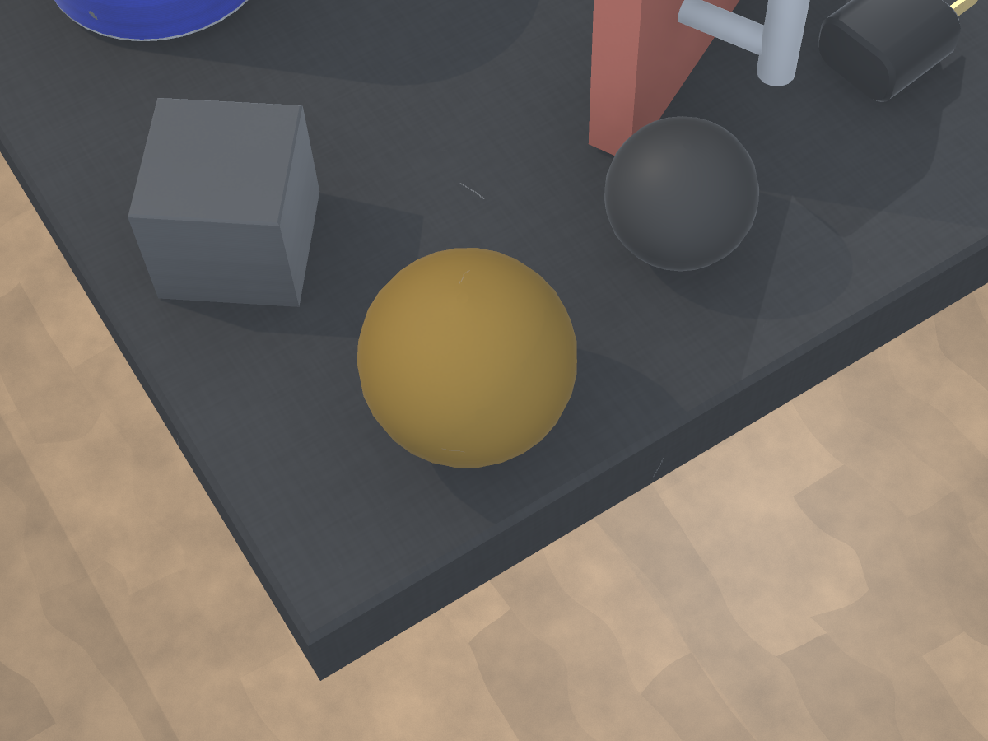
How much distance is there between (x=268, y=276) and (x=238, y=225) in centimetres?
2.4

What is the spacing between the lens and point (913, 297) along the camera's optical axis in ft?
1.535

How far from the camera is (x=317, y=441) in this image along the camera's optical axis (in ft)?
1.446

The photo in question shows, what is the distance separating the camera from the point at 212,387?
45.0 centimetres

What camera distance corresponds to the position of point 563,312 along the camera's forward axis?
0.412m

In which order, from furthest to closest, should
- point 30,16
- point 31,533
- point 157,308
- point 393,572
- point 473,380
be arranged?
point 31,533, point 30,16, point 157,308, point 393,572, point 473,380

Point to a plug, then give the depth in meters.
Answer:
[889, 41], 0.480 meters

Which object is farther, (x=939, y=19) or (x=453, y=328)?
(x=939, y=19)

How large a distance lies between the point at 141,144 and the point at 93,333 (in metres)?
1.061

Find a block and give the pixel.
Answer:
[226,202]

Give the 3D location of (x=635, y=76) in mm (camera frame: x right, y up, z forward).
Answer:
(39, 81, 449)

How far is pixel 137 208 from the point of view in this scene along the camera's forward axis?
0.431 metres

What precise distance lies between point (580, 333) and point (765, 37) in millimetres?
96

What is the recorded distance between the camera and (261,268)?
0.447 m

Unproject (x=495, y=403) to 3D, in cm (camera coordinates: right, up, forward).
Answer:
(0.0, -0.8, 39.4)

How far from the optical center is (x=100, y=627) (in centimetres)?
137.1

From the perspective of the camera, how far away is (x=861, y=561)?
138.4 centimetres

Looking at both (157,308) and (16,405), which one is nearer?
(157,308)

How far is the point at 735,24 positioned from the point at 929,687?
3.230 ft
